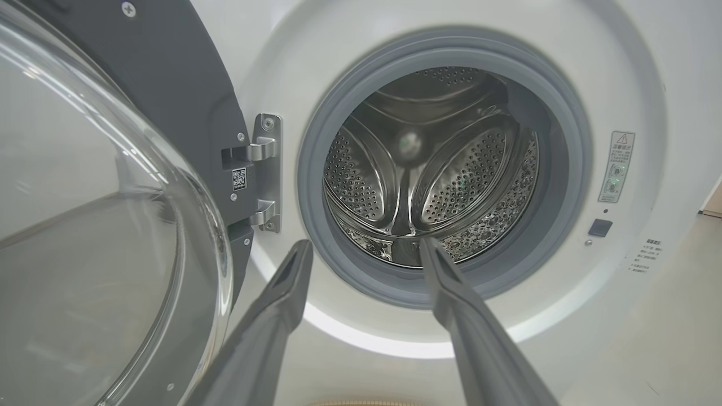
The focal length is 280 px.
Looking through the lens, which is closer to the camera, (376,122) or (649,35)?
(649,35)

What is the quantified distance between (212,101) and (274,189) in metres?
0.115

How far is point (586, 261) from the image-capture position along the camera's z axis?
0.307 m

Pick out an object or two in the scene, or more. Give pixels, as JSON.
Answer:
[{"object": "open washing machine door", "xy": [84, 225]}]

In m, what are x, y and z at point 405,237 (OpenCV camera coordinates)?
(0.100, 0.097, 0.626)

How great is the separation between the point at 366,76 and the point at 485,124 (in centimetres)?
35.5

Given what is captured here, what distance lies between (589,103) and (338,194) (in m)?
0.458

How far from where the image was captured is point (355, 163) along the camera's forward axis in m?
0.582

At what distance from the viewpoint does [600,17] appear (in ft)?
0.717

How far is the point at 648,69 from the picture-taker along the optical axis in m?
0.229

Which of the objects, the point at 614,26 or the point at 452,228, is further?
the point at 452,228

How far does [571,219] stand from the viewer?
0.291 meters

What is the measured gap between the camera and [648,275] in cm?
29.3

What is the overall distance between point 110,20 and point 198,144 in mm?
83

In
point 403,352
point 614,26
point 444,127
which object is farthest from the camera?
point 444,127

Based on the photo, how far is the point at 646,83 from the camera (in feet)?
0.766

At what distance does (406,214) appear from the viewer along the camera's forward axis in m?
0.614

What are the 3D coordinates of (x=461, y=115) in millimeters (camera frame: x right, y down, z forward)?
(184, -144, 511)
